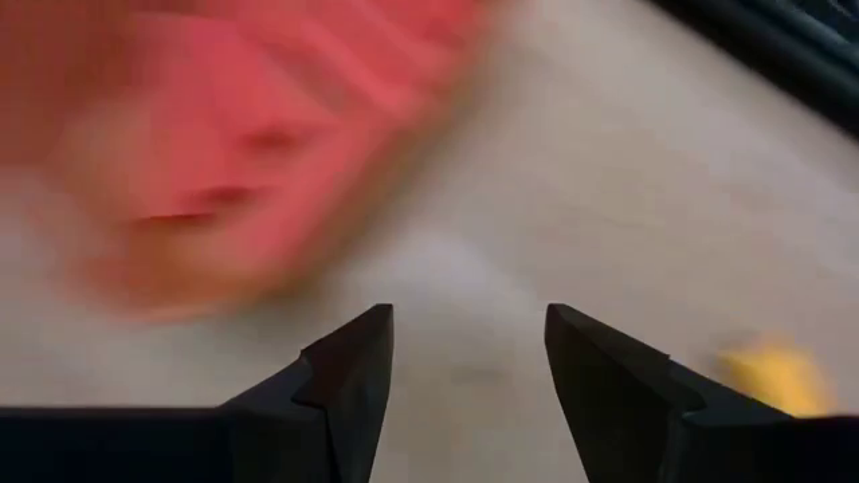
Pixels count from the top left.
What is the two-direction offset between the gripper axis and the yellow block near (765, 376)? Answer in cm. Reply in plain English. 13.1 cm to the right and 6.2 cm down should do it.
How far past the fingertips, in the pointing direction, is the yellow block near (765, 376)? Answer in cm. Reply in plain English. Approx. 5.6 cm.
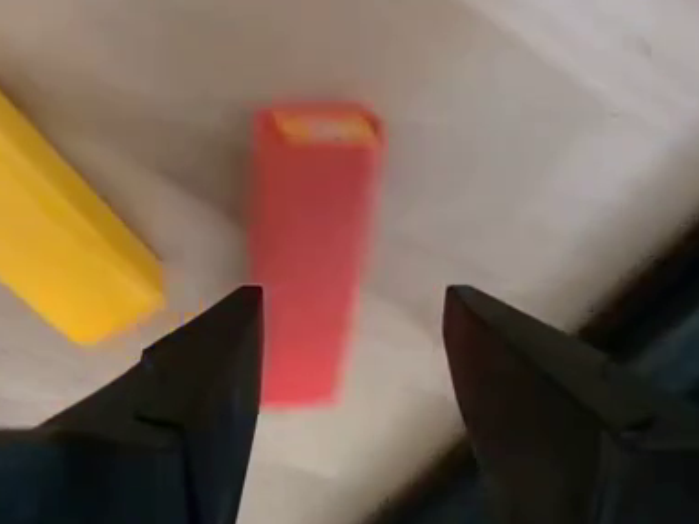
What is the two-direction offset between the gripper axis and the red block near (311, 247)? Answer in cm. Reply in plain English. 1.0 cm to the left and 0.5 cm up should do it.
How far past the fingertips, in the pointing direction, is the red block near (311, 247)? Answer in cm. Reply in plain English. Approx. 1.4 cm.
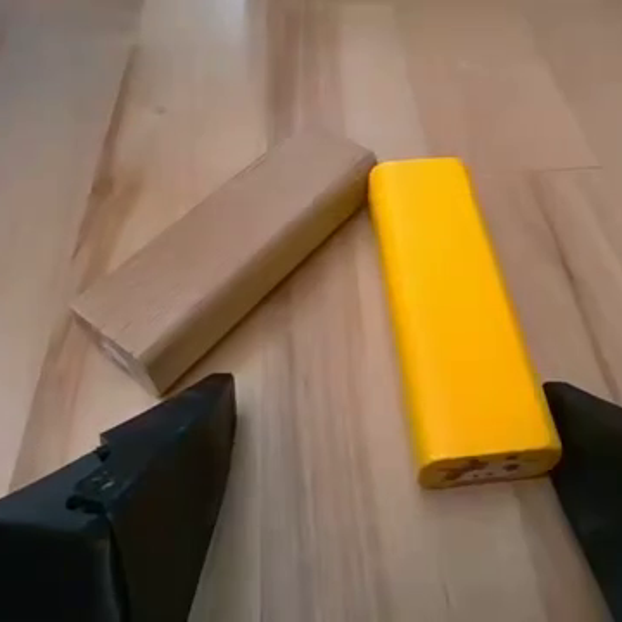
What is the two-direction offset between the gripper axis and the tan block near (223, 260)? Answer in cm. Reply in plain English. 3.5 cm to the left and 2.7 cm up should do it.
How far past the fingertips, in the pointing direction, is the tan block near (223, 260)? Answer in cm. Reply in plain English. Approx. 1.6 cm.
